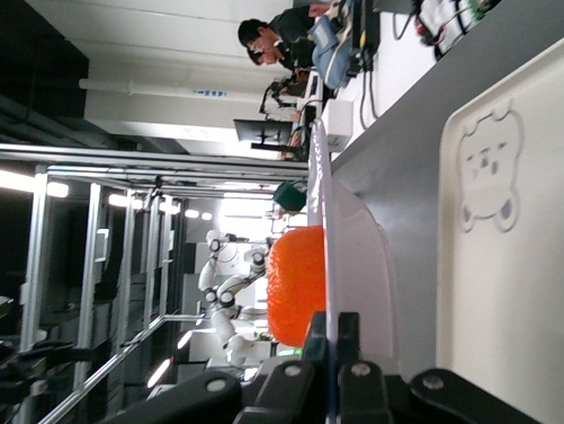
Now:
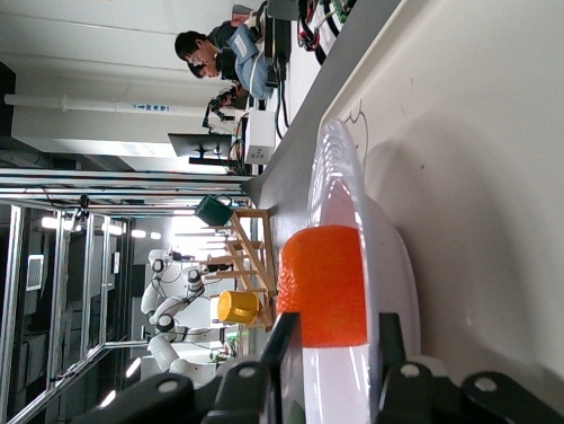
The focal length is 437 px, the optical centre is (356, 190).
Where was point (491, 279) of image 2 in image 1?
out of view
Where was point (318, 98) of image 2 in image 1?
[429, 93]
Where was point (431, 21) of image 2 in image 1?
out of view
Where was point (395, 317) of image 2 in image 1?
on the gripper
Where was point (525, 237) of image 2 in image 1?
out of view
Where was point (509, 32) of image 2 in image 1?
out of view
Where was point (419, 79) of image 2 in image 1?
out of view
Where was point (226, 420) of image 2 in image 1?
on the gripper
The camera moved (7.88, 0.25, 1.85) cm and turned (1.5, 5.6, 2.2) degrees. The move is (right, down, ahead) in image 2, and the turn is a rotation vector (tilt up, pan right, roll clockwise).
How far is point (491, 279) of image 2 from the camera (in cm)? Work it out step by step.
Match in image 1: out of view, so can't triangulate
Estimated depth: about 15.1 cm
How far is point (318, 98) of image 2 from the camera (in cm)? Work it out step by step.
Match in image 1: (429, 93)
Lens distortion: small
With the camera's turn undone = (429, 93) rotated by (-1.5, -5.6, -2.2) degrees = (382, 104)
Shift in x = 382 - 318 = 64 px
Pixels from centre = 382 - 356 = 26 px
Depth = (focal length * move right - pixels from centre * move ahead) / shift = (437 * 7.88 - 26 * 1.85) / 64 = (3443.56 - 48.1) / 64 = 3395.46 / 64 = 53.1 cm
